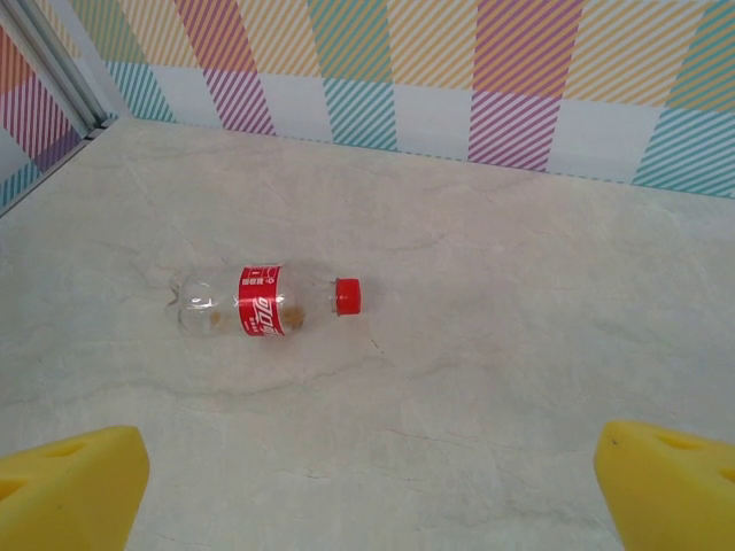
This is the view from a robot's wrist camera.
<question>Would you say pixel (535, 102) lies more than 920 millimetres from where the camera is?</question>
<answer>No.</answer>
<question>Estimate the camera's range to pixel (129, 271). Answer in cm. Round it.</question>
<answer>I'd estimate 47 centimetres.</answer>
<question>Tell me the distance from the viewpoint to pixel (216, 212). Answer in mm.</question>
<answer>Depth: 512 millimetres.</answer>
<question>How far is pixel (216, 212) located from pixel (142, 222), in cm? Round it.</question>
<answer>Roughly 9 centimetres.</answer>
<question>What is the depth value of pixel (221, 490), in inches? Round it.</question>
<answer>Pixel (221, 490) sits about 13 inches away.</answer>
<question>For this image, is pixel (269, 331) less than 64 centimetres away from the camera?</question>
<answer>Yes.</answer>
